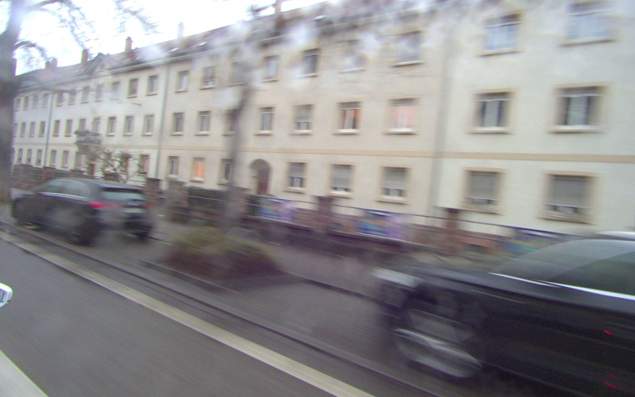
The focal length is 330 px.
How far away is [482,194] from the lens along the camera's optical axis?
13.0 metres

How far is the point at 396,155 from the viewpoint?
14.7 meters

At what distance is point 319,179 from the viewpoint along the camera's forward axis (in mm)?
16773

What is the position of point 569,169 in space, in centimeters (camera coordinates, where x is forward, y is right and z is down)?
(1147, 881, -128)

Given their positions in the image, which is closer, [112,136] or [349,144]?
[349,144]

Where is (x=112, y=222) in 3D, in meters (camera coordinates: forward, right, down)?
(7.47, -4.73, 0.33)

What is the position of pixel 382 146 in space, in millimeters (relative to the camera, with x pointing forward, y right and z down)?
(15056, 2938, -2695)

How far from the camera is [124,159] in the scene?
24316mm

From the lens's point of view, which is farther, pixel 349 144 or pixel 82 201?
pixel 349 144

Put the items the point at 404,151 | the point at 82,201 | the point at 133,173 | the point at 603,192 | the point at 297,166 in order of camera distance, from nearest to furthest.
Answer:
the point at 82,201
the point at 603,192
the point at 404,151
the point at 297,166
the point at 133,173

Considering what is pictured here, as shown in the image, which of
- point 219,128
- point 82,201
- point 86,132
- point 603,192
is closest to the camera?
point 82,201

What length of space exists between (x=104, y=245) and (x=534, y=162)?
14.0 meters

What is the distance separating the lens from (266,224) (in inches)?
421

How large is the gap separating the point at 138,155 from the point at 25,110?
83.5 ft

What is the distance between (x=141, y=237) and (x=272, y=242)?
145 inches

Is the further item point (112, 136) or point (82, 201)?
point (112, 136)

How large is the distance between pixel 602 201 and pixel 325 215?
9446 millimetres

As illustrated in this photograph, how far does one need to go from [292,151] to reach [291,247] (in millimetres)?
8878

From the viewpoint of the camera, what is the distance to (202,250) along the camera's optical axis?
19.2ft

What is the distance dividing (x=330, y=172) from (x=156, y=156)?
49.3 feet

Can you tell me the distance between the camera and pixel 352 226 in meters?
15.6

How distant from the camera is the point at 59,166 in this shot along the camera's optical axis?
32.5 m

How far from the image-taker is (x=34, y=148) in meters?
36.1
